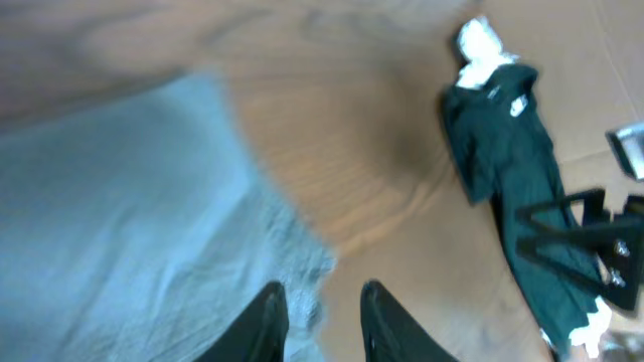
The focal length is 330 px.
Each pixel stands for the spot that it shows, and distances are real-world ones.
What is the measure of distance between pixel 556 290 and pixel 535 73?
40.5 cm

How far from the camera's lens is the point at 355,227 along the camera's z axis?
0.354 m

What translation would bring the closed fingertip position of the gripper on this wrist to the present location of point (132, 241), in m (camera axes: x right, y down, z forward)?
(-0.134, 0.009, 0.133)

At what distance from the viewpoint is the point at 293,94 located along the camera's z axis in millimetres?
350

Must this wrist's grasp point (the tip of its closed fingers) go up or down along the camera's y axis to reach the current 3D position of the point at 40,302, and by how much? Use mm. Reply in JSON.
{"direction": "down", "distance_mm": 38}

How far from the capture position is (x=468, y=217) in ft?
1.605

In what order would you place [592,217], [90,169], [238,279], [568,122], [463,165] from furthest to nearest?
[568,122]
[463,165]
[592,217]
[238,279]
[90,169]

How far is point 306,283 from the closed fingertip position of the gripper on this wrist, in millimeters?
216

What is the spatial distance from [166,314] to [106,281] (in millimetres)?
46

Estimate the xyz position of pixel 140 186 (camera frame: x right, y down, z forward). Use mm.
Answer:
(-137, 4, 241)

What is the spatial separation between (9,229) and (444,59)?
1.971ft

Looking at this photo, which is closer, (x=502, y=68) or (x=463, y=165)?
(x=463, y=165)

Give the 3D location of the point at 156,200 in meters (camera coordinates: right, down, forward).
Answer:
(-0.127, 0.014, 0.245)

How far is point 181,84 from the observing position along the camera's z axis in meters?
0.278

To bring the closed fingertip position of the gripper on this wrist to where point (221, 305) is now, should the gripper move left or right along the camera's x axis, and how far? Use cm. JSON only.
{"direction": "left", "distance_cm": 7.9}

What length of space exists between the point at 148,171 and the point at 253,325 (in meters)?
0.219

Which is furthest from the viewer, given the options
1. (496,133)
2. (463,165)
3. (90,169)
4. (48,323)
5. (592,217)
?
(496,133)

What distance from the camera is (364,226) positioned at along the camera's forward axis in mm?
363

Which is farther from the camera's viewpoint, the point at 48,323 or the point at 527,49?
the point at 527,49

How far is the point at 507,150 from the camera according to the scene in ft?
1.845

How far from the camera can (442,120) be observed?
1.695 ft

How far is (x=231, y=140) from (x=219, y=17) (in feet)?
0.417

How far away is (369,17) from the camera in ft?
1.537

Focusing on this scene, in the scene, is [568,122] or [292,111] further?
[568,122]

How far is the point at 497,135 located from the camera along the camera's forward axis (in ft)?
1.843

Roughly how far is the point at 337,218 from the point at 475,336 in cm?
26.4

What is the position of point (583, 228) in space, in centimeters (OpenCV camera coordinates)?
(18.4, 3.4, 23.0)
